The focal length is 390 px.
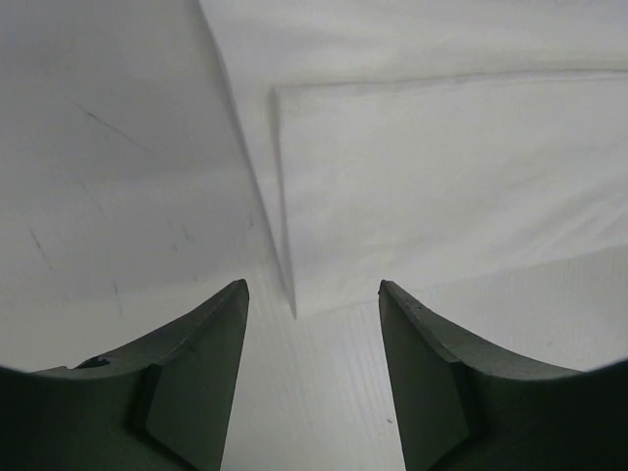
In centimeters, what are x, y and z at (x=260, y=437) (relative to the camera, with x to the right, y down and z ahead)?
(-4.2, 14.6, 28.5)

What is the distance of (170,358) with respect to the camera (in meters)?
0.075

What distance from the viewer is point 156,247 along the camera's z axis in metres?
0.224

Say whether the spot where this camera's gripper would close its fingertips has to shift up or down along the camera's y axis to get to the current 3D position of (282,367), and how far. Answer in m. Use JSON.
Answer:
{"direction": "down", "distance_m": 0.070}

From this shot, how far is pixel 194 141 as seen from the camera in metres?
0.206

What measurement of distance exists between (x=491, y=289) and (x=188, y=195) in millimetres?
207

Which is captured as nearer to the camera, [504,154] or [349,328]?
[504,154]

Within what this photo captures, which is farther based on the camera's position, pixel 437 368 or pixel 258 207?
pixel 258 207

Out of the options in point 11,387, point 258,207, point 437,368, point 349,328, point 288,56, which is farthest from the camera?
point 349,328

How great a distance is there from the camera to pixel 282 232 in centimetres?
23.0

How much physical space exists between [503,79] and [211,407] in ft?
0.727

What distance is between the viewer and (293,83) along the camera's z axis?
20.2 cm

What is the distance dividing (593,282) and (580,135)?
0.109 m

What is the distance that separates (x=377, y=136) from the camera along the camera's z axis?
0.714 ft

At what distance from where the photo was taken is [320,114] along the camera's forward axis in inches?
8.24

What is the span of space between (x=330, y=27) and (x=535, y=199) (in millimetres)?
164

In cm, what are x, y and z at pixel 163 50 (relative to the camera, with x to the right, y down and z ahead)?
(-7.6, -9.5, 18.9)

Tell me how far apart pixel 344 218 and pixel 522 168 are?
0.114 m

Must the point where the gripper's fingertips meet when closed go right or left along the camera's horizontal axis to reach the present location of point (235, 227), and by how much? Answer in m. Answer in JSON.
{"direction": "left", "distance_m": 0.046}

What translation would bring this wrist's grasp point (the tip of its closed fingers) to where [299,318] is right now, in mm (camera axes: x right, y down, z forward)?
(-9, 33, 104)

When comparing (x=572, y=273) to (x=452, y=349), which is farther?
(x=572, y=273)

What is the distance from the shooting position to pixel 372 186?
0.747 feet

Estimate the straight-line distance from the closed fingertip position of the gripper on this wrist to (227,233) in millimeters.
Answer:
95

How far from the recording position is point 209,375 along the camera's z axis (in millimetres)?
98

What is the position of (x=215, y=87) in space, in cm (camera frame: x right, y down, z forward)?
(-5.2, -7.9, 19.8)

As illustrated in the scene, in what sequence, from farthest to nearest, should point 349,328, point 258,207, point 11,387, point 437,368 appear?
point 349,328
point 258,207
point 437,368
point 11,387

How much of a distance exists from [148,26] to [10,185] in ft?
0.366
